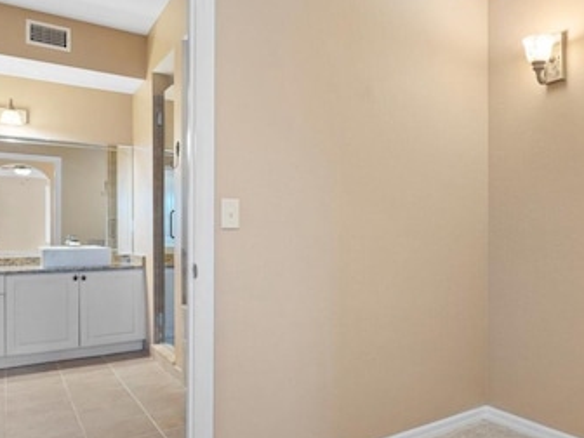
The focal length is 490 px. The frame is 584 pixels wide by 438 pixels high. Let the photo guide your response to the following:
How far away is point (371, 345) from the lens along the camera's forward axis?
2.46 meters

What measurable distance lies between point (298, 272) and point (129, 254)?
11.0 ft

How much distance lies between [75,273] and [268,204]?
3.09 metres

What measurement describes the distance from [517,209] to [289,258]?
4.48ft

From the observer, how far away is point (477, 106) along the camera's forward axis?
9.30 ft

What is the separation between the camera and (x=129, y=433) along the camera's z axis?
3025mm

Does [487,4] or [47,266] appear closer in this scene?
[487,4]

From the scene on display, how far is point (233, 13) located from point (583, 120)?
1.73 meters

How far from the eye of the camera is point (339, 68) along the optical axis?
2.42m

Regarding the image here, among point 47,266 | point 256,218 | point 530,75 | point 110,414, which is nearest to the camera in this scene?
point 256,218

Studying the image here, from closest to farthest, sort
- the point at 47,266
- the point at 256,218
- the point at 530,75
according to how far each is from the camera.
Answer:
the point at 256,218
the point at 530,75
the point at 47,266

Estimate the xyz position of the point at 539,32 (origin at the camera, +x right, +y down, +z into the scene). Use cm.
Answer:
(136, -103, 255)

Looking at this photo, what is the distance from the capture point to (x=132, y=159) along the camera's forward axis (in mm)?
5253

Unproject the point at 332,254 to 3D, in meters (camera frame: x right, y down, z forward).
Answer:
(0.21, 0.17, 2.37)

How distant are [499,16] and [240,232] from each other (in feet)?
6.66

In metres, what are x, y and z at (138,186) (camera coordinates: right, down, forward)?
(-1.37, -0.29, 5.05)

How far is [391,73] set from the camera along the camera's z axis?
8.43ft

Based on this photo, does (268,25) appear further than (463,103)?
No

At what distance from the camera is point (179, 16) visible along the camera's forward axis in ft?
12.8

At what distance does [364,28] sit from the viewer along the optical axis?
98.0 inches

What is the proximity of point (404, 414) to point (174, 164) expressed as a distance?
9.67 ft

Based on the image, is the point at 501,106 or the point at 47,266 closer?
the point at 501,106

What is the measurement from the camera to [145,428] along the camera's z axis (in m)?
3.09
